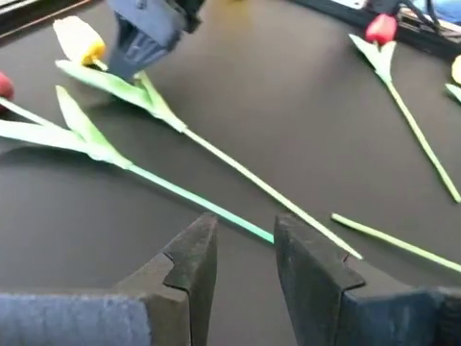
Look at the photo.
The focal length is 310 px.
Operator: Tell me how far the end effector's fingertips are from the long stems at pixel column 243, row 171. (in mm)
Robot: It measures 138mm.
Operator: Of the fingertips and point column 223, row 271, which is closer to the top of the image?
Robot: The fingertips are nearer the top of the image than point column 223, row 271.
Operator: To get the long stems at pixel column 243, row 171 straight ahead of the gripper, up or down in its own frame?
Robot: Shift down.
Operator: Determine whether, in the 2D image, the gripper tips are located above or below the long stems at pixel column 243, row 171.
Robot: In the 2D image, the gripper tips are below the long stems at pixel column 243, row 171.
